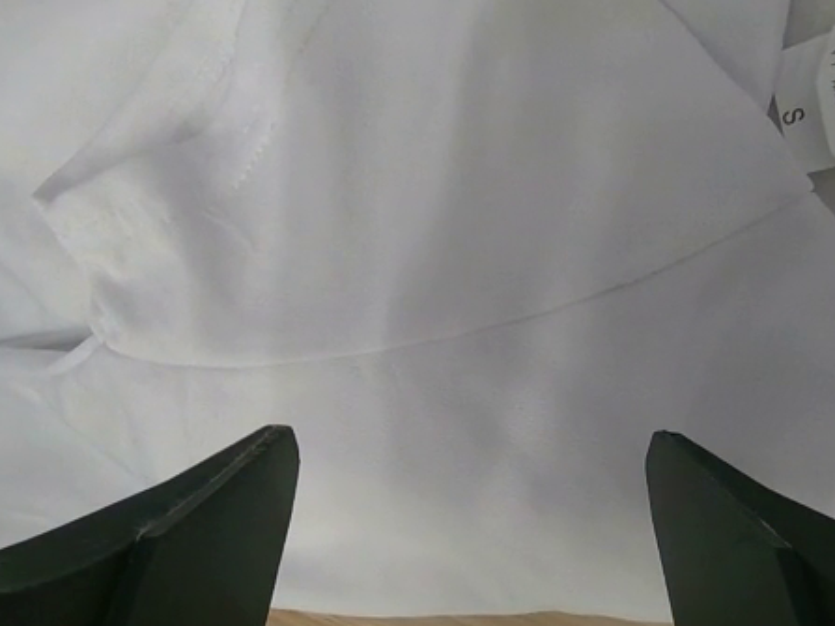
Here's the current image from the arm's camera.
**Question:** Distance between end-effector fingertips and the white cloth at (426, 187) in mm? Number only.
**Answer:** 71

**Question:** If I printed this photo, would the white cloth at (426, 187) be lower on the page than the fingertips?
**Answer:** no

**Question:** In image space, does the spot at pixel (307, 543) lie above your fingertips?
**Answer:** no

